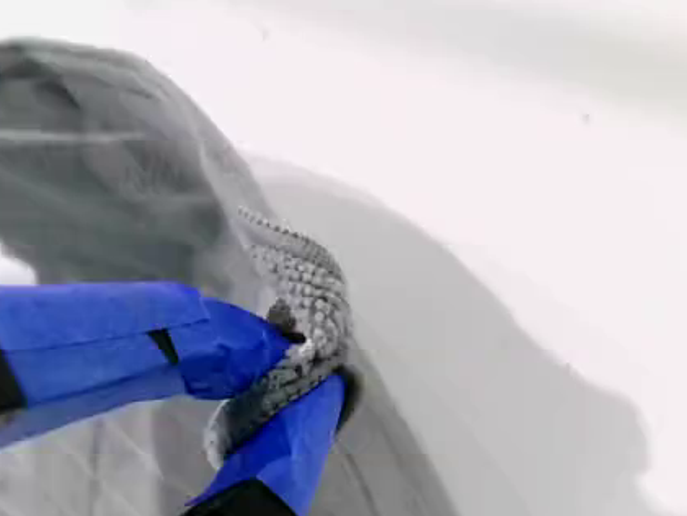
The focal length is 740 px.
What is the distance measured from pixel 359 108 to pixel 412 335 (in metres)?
0.091

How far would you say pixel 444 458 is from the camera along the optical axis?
0.229 m

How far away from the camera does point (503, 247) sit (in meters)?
0.231

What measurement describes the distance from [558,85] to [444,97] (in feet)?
0.137

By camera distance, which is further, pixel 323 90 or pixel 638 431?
pixel 323 90

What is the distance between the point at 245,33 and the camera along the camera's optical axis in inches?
13.15

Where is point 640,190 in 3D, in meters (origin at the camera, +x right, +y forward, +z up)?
(0.084, 0.207, 0.019)

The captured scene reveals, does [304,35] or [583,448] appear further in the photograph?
[304,35]

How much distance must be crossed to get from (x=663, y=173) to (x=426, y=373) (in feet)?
0.310

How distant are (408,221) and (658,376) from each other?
99 millimetres

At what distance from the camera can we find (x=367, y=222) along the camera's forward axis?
0.268 m

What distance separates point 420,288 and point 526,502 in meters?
0.077

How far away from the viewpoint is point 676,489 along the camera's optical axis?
7.32 inches

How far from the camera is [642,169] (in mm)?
208

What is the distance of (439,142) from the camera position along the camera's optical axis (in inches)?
10.01

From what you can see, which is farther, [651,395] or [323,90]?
[323,90]

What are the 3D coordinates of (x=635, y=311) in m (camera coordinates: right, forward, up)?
(0.081, 0.201, -0.015)

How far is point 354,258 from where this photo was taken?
0.878 ft

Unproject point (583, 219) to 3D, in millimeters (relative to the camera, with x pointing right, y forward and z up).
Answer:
(71, 216, 11)

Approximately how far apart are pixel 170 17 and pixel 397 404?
235 millimetres

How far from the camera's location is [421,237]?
0.824ft
